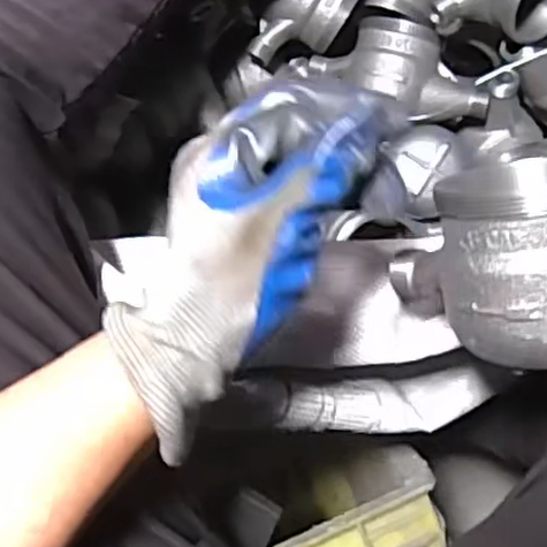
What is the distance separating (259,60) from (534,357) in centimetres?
44.4

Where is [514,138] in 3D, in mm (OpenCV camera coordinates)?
(214, -120, 672)

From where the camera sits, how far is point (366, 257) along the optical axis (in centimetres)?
45.2

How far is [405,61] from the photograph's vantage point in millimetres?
633

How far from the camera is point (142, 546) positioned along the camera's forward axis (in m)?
0.363

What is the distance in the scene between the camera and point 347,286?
42.9cm

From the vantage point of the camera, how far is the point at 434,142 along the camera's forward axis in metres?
0.648

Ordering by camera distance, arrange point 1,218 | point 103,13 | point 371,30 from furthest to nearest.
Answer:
1. point 371,30
2. point 103,13
3. point 1,218

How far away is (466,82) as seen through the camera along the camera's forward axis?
64.2cm

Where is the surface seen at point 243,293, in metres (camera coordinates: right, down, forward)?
(-0.011, 0.007, 0.276)

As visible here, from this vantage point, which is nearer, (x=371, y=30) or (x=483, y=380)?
(x=483, y=380)

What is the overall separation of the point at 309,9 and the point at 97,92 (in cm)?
27.5

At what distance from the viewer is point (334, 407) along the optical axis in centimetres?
44.0

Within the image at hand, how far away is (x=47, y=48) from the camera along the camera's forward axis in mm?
374

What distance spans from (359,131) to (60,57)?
0.186 meters

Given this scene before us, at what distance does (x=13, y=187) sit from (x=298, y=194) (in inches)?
5.43

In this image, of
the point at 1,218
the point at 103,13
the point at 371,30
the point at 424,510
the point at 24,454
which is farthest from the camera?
the point at 371,30

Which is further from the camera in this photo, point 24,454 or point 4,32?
point 4,32

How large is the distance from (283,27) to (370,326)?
0.341 meters

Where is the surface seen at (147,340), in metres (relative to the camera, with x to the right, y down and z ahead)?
(-0.046, 0.024, 0.284)

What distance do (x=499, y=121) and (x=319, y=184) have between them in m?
0.448

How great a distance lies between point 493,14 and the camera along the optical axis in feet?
1.948

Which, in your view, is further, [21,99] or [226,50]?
[226,50]
